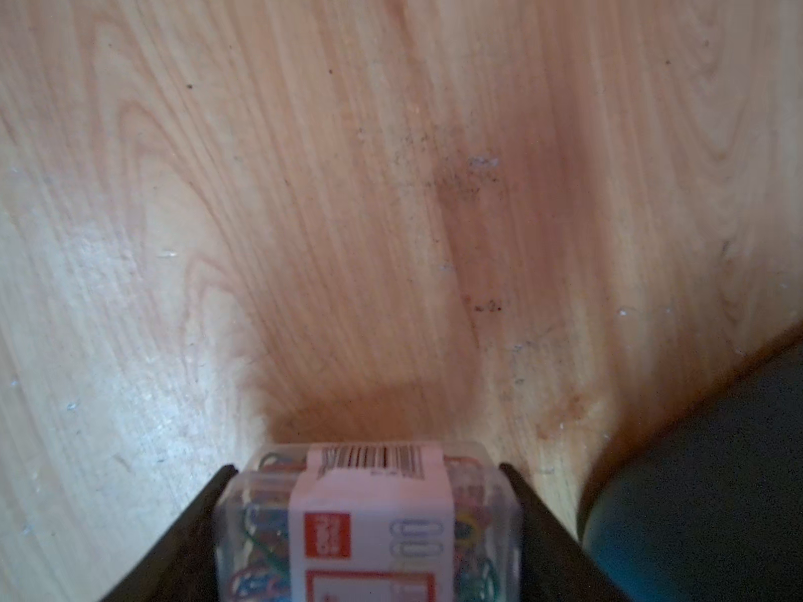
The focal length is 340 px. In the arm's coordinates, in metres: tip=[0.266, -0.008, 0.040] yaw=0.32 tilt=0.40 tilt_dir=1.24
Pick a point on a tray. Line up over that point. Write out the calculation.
Tray: at (742, 470)
Going straight down, the gripper lands at: (350, 427)
Error right in the image ≈ 0.141 m
Error up in the image ≈ -0.017 m
Image right, in the arm's axes = (cos(yaw), sin(yaw)) = (cos(0.32), sin(0.32)) = (0.949, 0.315)
Image up, in the arm's axes = (-sin(yaw), cos(yaw)) = (-0.315, 0.949)
Move = error right × image right + error up × image up = 0.141 × (0.949, 0.315) + (-0.017) × (-0.315, 0.949) = (0.139, 0.028) m
Target = tip + move = (0.266, -0.008) + (0.139, 0.028) = (0.405, 0.020) m
Distance to move = √(0.139² + 0.028²) = 0.142 m
Lined up to begin with (within 0.02 m)? 0.142 ≥ 0.02, so no
